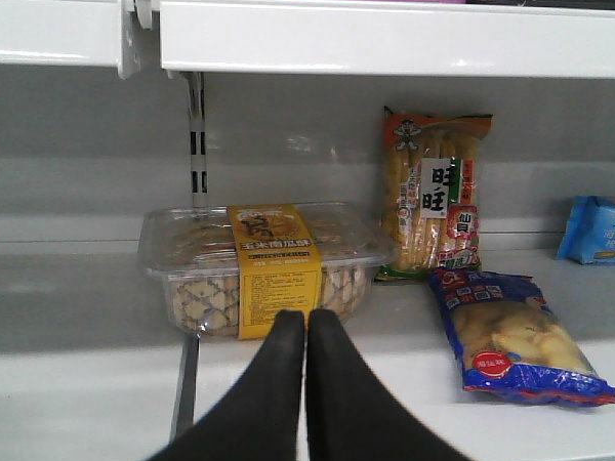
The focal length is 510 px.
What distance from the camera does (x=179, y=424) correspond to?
40.1 centimetres

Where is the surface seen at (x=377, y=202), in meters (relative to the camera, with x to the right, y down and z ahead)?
(0.093, -0.037, 0.662)

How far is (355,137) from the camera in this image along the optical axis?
2.077ft

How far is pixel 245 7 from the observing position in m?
0.22

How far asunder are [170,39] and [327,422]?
19.6cm

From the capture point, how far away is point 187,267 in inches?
17.85

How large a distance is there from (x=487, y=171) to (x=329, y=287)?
0.33m

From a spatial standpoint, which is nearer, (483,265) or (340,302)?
(340,302)

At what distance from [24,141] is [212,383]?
1.218 ft

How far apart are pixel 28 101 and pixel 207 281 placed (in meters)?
0.31

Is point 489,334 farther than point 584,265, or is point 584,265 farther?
point 584,265

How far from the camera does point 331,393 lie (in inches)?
3.18

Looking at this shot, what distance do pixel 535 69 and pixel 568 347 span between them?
0.30 m

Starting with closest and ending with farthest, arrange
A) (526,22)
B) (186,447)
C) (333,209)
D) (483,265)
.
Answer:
(186,447) → (526,22) → (333,209) → (483,265)

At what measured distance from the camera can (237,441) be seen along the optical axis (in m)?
0.07

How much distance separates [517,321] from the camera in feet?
1.55

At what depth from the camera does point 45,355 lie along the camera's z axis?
466 mm

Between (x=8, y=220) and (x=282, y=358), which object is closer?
(x=282, y=358)

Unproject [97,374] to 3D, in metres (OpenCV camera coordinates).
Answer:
(-0.184, 0.127, 0.446)

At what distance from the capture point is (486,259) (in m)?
0.69

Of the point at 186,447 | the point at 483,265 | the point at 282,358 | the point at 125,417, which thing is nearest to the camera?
the point at 186,447

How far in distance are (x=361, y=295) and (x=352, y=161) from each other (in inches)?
7.95

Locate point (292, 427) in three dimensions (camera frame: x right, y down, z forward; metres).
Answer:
(-0.002, 0.029, 0.075)
